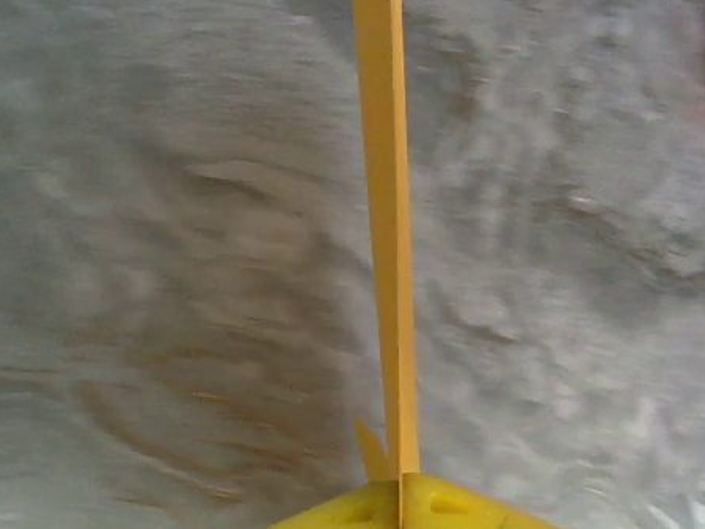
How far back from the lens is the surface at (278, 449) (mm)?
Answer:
172
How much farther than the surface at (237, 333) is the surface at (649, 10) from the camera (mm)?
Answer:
87
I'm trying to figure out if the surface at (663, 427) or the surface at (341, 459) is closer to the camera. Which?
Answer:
surface at (341, 459)
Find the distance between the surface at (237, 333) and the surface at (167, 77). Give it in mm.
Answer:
70
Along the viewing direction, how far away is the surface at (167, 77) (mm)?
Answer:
165
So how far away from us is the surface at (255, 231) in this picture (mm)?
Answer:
173
